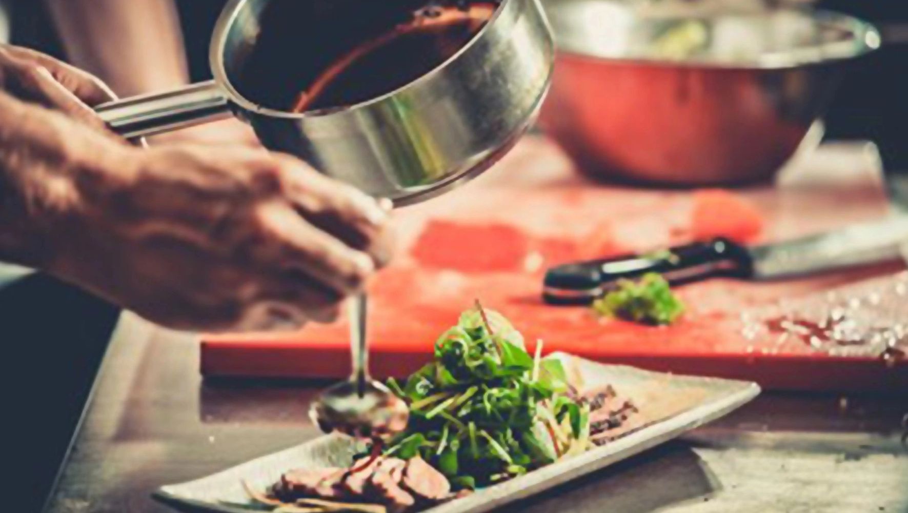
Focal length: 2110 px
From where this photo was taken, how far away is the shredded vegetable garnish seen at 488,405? 94.8 cm.
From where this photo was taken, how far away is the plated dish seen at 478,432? 94.0 cm.
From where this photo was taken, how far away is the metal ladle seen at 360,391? 87.2 cm.
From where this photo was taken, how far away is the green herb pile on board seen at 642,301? 114.8 cm.
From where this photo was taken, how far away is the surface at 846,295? 121.1 cm.
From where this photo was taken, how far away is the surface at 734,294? 121.2 cm.
